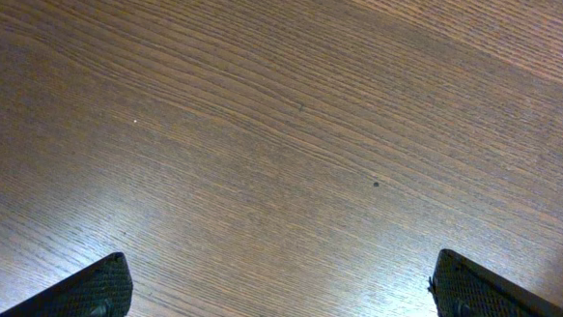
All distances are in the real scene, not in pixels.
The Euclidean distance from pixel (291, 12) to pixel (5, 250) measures 0.30 m.
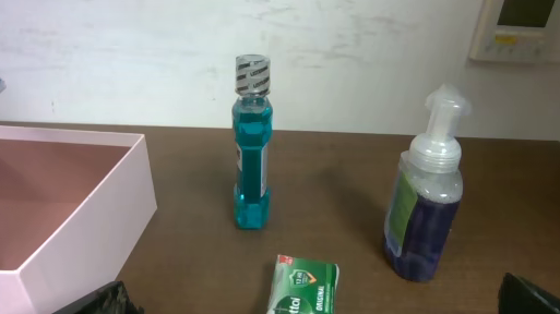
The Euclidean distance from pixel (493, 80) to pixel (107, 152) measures 0.60 m.
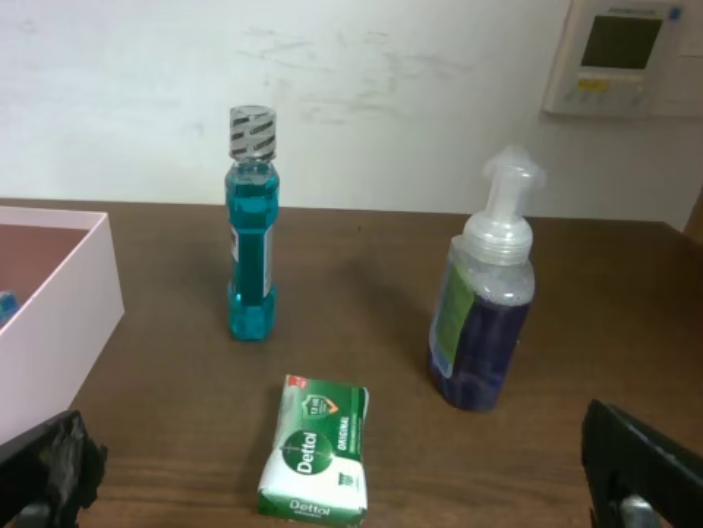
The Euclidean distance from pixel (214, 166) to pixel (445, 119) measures 0.29 m.
